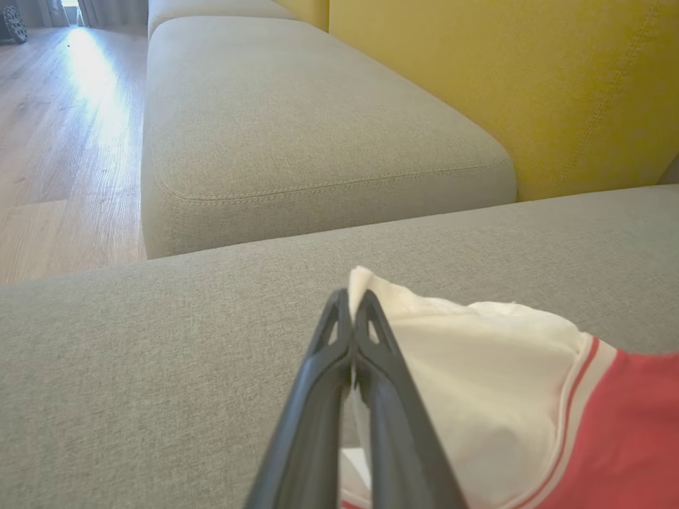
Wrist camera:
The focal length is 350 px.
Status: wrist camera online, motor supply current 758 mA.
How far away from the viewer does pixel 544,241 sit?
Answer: Approx. 30.1 centimetres.
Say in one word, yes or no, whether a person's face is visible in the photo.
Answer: No
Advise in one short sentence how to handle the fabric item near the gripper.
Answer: Pinch the fabric firmly and lift it slowly so it doesn't slip or snag.
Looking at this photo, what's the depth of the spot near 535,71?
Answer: Approx. 54.3 centimetres.
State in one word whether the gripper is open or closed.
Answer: Closed
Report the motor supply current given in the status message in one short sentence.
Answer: The motor supply current is 758 mA.
